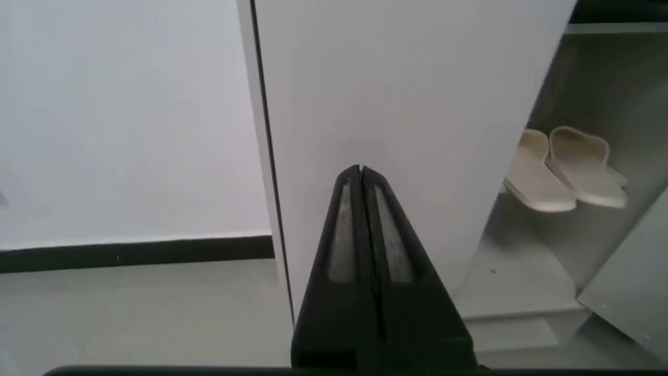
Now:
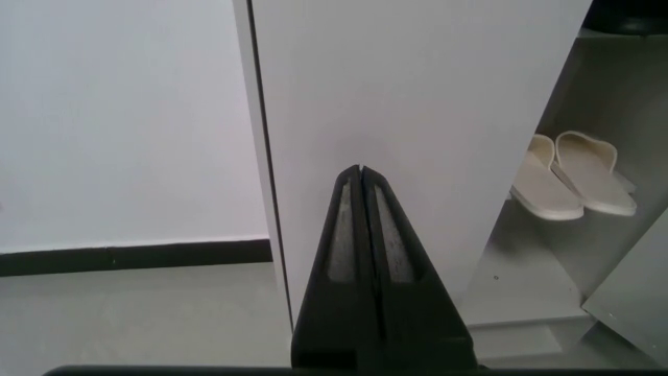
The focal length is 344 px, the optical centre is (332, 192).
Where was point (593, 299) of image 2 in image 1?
[587, 291]
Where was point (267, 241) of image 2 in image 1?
[269, 237]
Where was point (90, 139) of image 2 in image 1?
[94, 137]
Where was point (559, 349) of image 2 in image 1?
[556, 341]
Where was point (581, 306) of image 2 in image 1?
[576, 298]
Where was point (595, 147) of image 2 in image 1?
[588, 142]
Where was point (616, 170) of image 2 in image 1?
[608, 164]
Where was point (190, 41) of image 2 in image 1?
[192, 40]
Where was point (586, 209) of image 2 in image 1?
[578, 201]
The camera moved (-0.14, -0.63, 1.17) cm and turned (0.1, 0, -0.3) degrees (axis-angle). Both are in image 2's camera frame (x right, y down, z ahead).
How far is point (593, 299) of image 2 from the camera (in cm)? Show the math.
Same point in image 1: (587, 291)
Lens distortion: small
Corrected for the turn = (587, 291) rotated by (-0.1, 0, 0.3) degrees = (587, 293)
Disparity in x = 587 - 593 = -6 px, too small to triangulate
Estimated depth ~ 51.6 cm
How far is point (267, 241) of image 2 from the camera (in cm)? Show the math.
Same point in image 1: (269, 237)
Lens distortion: small
Corrected for the turn = (269, 237) rotated by (-0.1, 0, 0.3) degrees = (269, 237)
Disparity in y = 237 - 241 = -4 px, too small to triangulate
Estimated depth ~ 74.0 cm
